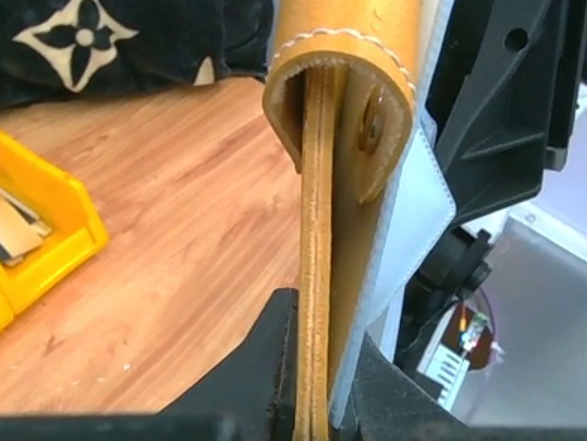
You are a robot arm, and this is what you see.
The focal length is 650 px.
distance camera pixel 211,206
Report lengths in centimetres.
Maybe 74.1 cm.

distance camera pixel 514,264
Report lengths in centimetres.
Maybe 81.9 cm.

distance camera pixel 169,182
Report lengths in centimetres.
Maybe 74.9 cm.

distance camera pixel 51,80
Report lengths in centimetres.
Maybe 76.4 cm.

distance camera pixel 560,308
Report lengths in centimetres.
Maybe 79.4 cm.

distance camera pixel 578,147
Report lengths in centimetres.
Maybe 87.5 cm.

